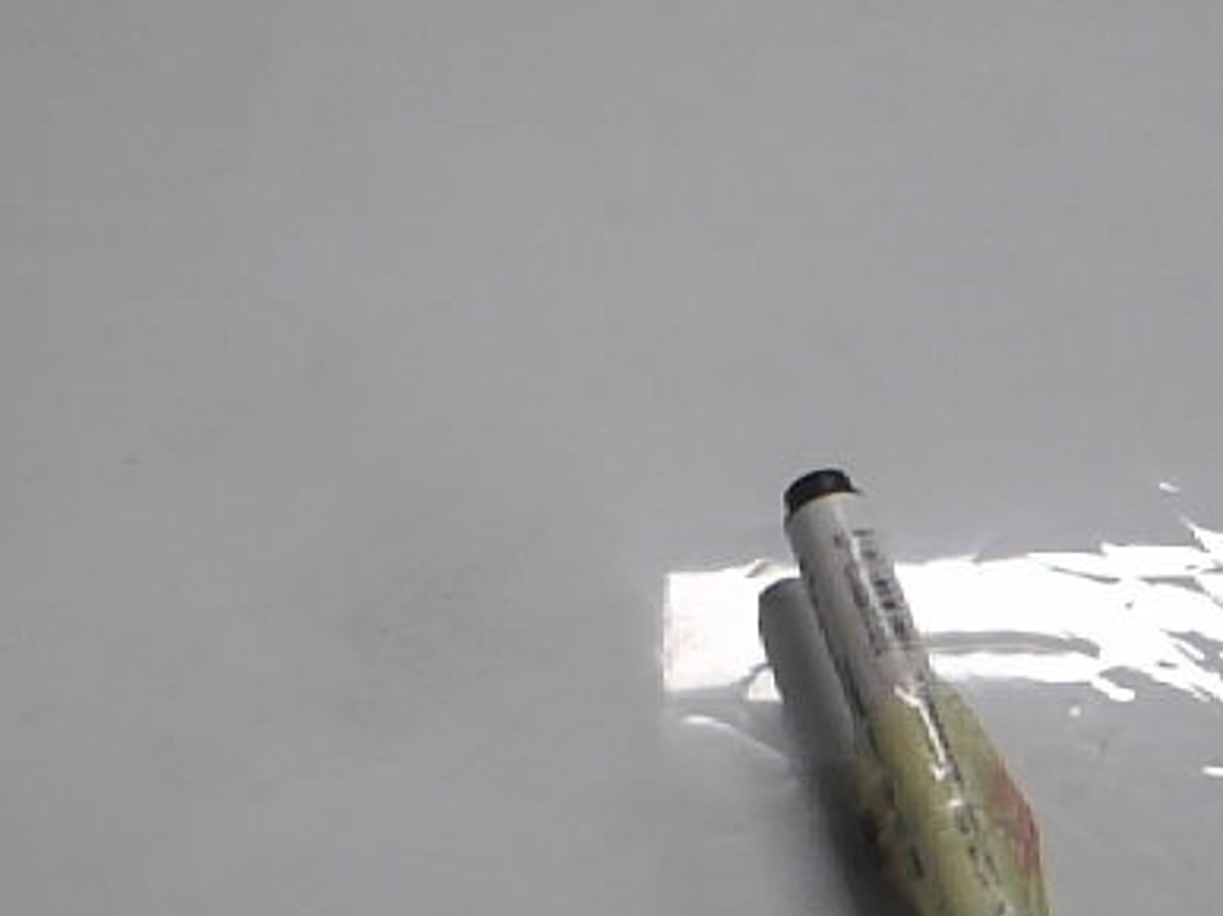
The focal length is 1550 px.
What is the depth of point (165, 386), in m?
0.33
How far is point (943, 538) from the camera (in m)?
0.32
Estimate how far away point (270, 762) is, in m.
0.29
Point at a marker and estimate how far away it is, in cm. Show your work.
Position in the image: (943, 807)
Edges: (884, 865), (1017, 793)
Apparent size = √((1017 − 884)² + (865 − 793)²) = 151 px
Real size ≈ 2.7 cm
Distance from the camera = focal length × real size / apparent size = 1550 × 2.7 / 151 = 27.7 cm
